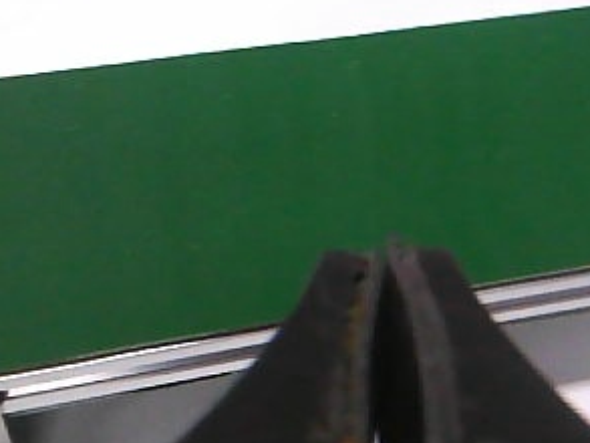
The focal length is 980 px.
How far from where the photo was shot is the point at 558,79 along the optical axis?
41.6cm

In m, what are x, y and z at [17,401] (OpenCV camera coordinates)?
(-0.089, 0.057, 0.341)

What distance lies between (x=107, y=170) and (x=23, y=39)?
20.3 centimetres

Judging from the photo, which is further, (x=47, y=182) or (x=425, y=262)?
(x=47, y=182)

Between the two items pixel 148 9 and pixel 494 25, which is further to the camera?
pixel 148 9

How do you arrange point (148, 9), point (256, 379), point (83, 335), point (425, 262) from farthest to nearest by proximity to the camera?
point (148, 9) → point (83, 335) → point (425, 262) → point (256, 379)

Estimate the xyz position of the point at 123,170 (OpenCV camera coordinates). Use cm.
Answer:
(-6.6, -2.0, 39.1)

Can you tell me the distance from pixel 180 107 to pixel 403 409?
0.33m

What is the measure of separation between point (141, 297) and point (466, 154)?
0.14 meters

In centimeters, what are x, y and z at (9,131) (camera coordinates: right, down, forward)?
(-11.4, -3.7, 40.8)

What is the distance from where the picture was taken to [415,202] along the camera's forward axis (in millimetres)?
374

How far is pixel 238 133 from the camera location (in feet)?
1.32

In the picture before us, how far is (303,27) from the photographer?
56.1cm

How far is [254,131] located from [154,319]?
0.10m

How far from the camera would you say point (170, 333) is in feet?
1.12

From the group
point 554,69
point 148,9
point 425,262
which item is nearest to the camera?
point 425,262

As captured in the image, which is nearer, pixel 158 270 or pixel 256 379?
pixel 256 379

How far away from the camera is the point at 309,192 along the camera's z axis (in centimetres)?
37.9

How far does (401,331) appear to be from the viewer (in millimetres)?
103

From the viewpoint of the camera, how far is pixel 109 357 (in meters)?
0.34

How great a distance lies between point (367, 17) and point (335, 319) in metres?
0.49

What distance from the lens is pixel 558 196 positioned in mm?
372

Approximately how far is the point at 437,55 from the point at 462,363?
1.168 ft
